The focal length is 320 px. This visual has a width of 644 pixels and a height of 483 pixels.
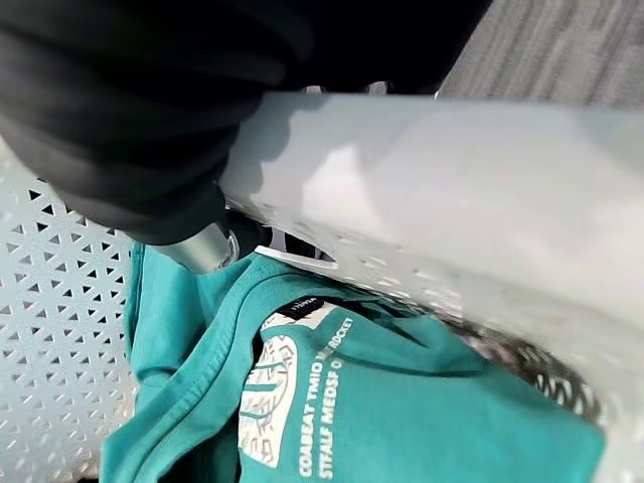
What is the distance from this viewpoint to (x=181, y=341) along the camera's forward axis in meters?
0.152

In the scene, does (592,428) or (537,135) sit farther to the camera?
(592,428)

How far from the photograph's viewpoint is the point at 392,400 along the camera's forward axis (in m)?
0.102

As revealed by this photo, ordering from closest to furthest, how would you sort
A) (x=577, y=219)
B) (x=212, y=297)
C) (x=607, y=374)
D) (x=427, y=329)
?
(x=577, y=219) → (x=607, y=374) → (x=427, y=329) → (x=212, y=297)

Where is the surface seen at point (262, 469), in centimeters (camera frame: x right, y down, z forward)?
(-1.5, 7.5, 11.0)

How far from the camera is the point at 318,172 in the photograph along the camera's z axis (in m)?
0.064

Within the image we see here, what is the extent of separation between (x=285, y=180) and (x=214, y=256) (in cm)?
4.2

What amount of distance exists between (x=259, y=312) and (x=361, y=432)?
5.8 cm

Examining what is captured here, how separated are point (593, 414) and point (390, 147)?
0.119m

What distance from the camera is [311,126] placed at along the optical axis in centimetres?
6.4

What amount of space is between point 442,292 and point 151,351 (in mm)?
136

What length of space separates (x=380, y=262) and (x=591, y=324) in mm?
41

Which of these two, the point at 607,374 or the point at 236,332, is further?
the point at 236,332

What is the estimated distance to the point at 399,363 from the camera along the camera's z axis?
0.112 m

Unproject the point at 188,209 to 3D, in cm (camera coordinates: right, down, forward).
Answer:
(-2.8, -1.1, 7.5)

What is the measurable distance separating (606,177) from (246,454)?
127 millimetres

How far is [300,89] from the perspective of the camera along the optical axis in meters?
0.068

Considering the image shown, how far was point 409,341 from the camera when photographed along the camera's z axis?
0.116 meters

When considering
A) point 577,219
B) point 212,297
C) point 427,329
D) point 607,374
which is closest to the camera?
point 577,219

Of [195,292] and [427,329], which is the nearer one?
[427,329]

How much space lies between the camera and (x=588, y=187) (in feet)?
0.138

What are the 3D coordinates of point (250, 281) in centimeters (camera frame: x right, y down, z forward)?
(-2.4, 1.1, 13.7)

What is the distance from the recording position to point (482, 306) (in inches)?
3.21
